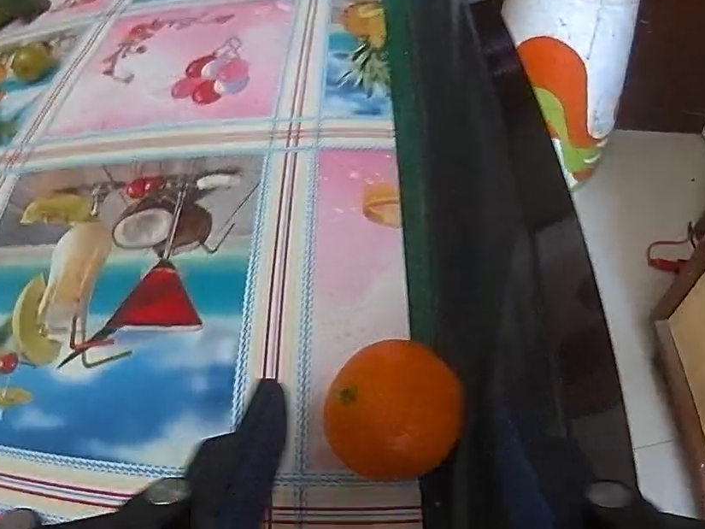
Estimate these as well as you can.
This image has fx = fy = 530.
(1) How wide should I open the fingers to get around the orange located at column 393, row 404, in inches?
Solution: 1.3 inches
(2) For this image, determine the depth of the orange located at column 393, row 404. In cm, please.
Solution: 11.3 centimetres
